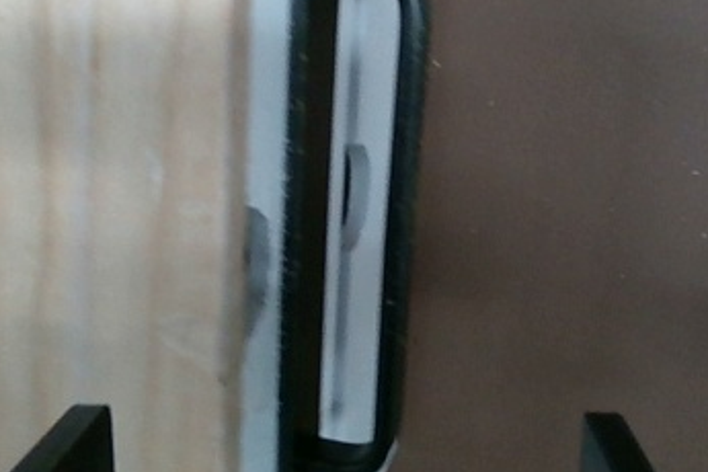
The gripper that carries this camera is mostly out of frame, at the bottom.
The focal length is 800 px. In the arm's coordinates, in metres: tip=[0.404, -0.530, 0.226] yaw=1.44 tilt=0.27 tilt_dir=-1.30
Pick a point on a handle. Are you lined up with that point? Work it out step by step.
Handle: pixel (312, 456)
Where the gripper would land: (497, 192)
Error right in the image ≈ -0.034 m
Error up in the image ≈ -0.044 m
Image right, in the arm's axes = (cos(yaw), sin(yaw)) = (cos(1.44), sin(1.44)) = (0.130, 0.991)
Image up, in the arm's axes = (-sin(yaw), cos(yaw)) = (-0.991, 0.130)
Move = error right · image right + error up · image up = -0.034 · (0.130, 0.991) + (-0.044) · (-0.991, 0.130) = (0.039, -0.039) m
Target = tip + move = (0.404, -0.530) + (0.039, -0.039) = (0.443, -0.569) m
Distance to move = √(0.039² + (-0.039)²) = 0.055 m
Lined up (within 0.02 m)? 0.055 ≥ 0.02, so no
